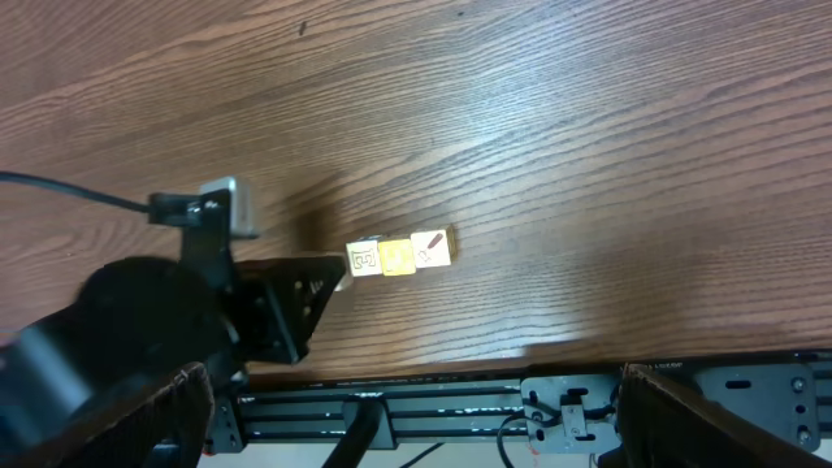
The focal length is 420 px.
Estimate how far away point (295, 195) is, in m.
0.411
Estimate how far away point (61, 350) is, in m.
0.154
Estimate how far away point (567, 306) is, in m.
0.356
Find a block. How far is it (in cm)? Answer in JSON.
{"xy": [434, 248], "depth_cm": 34.9}
